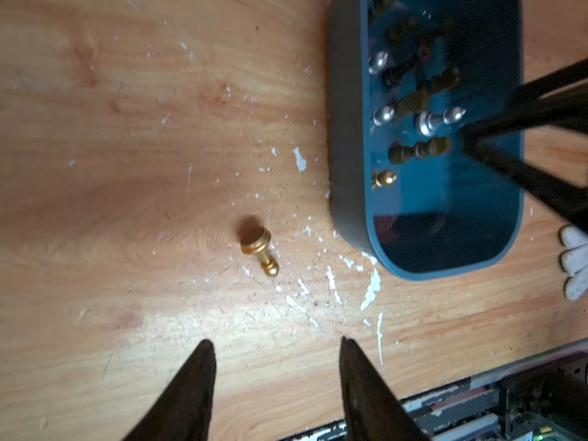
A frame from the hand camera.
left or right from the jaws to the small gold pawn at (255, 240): Left
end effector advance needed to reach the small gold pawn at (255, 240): 96 millimetres
